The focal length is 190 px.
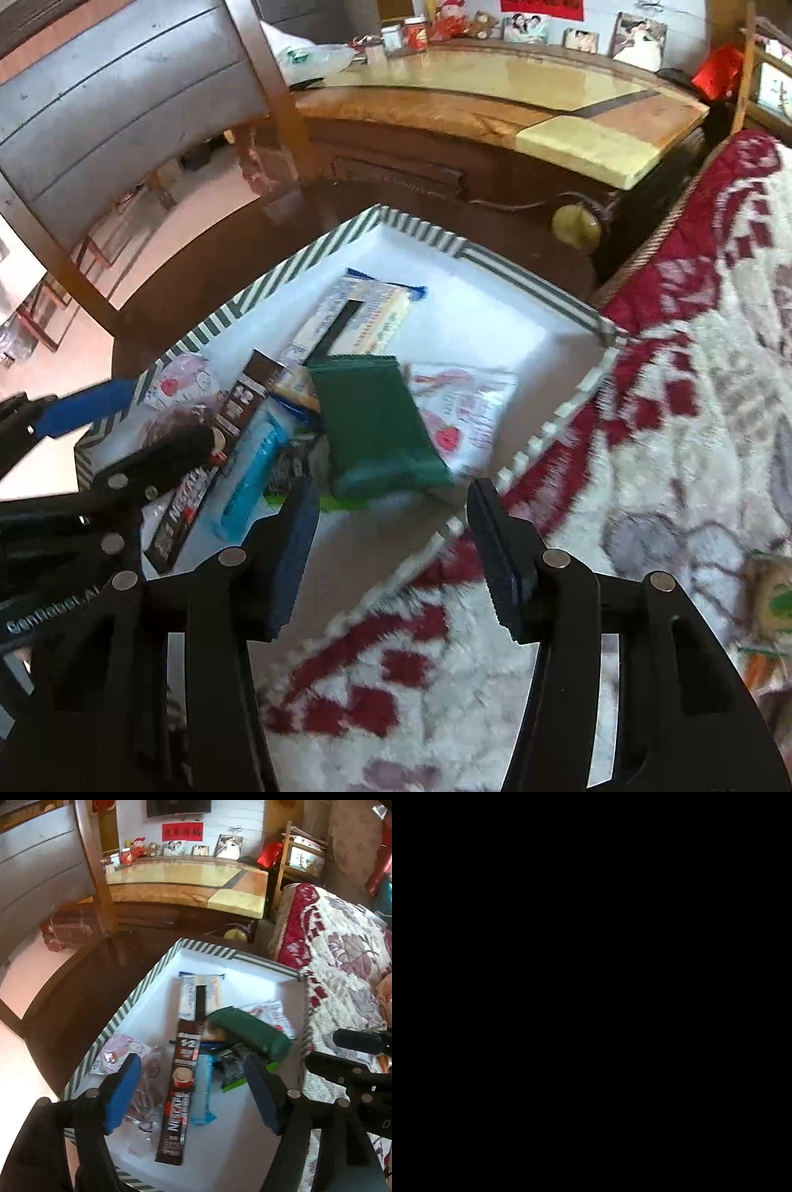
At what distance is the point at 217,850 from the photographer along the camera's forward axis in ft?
4.76

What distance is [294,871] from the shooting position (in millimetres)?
1003

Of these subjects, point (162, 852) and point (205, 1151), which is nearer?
point (205, 1151)

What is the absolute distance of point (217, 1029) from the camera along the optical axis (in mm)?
209

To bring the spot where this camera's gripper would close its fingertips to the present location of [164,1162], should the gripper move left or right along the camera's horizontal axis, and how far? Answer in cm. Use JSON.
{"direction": "left", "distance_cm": 2.6}

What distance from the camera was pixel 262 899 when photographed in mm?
543

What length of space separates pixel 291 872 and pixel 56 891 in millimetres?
1435

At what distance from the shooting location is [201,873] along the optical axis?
2.520 feet

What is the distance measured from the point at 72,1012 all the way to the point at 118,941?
197 millimetres

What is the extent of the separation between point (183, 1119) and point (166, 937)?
1.123 feet

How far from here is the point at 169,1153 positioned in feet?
0.40

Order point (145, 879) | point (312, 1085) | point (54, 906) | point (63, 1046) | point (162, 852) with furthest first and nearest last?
point (162, 852), point (145, 879), point (54, 906), point (63, 1046), point (312, 1085)

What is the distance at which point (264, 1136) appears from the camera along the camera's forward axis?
143 mm

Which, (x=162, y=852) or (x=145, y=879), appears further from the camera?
(x=162, y=852)

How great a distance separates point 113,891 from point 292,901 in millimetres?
661

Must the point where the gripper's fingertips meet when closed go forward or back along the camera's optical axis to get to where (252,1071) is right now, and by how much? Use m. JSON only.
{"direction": "back", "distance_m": 0.030}

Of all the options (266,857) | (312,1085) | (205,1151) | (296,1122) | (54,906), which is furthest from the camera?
(266,857)

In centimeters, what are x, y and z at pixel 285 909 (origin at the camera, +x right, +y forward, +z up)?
(27.5, 48.4, 27.1)

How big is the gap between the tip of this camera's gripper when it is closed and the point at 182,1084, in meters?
0.05

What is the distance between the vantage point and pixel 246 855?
1.38 meters

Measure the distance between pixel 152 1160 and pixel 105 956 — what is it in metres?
0.36

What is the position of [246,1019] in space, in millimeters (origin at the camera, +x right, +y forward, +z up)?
(59, 209, -27)

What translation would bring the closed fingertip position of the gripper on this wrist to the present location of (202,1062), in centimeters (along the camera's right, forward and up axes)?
(1.0, 5.0, -2.3)

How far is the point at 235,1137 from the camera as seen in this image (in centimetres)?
14.5

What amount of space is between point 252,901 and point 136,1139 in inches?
24.78

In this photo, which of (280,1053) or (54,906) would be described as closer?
(280,1053)

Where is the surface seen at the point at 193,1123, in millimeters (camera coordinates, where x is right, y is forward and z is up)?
(-2, 150, -123)
